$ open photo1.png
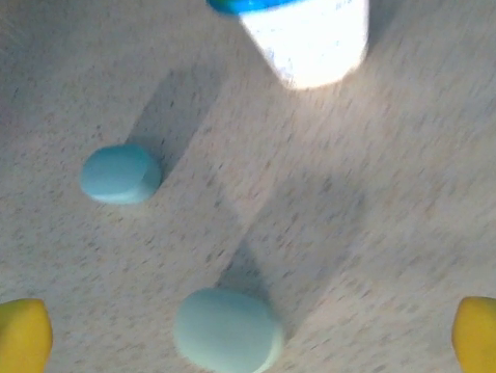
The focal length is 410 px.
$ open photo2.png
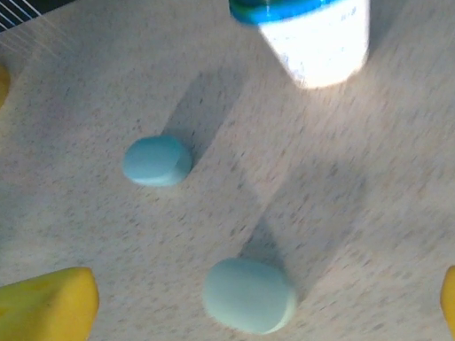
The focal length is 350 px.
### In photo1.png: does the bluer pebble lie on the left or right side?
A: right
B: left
B

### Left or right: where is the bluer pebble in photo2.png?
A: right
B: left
B

